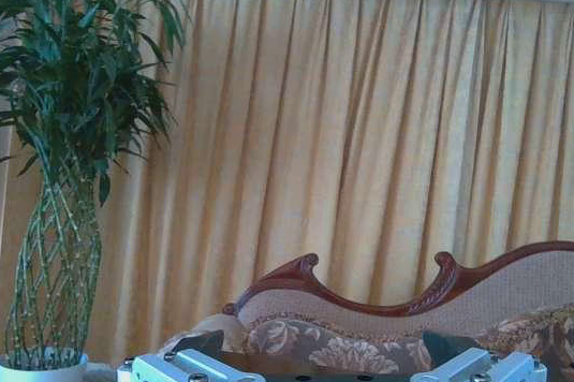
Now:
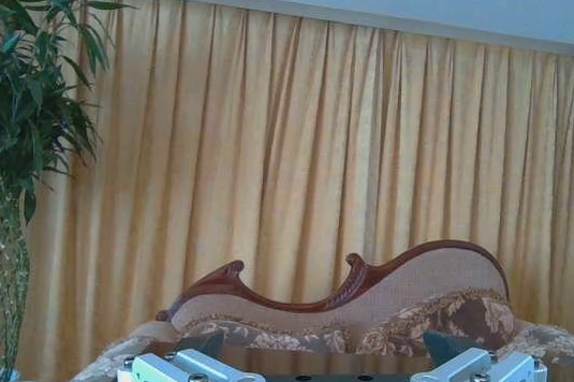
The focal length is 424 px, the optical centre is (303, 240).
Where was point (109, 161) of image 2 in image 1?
[185, 145]
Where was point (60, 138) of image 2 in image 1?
[137, 120]
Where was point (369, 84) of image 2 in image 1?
[468, 60]
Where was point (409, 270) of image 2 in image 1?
[511, 275]
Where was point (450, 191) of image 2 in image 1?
[560, 185]
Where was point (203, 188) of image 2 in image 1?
[278, 175]
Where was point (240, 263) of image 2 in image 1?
[315, 257]
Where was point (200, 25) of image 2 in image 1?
[281, 0]
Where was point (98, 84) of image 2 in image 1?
[176, 65]
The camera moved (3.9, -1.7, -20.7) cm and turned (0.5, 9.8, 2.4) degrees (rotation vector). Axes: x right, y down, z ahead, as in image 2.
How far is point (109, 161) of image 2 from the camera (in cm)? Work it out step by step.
In image 1: (185, 145)
Lens distortion: small
Without the rotation = (185, 145) rotated by (-0.5, -9.8, -2.4) degrees = (98, 150)
Disparity in x = 98 − 109 = -11 px
Pixels from centre = 98 − 303 = -205 px
Depth = (focal length × move right − pixels from centre × move ahead) ÷ disparity = (424 × 3.9 − (-205) × (-20.7)) ÷ (-11) = (1653.6 − 4243.5) ÷ (-11) = -2589.9 ÷ (-11) = 235.4 cm
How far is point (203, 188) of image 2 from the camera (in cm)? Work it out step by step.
In image 1: (278, 175)
Lens distortion: small
Without the rotation = (278, 175) rotated by (-0.5, -9.8, -2.4) degrees = (201, 180)
Disparity in y = 180 − 188 = -8 px, too small to triangulate
Estimated depth ≈ 248.3 cm
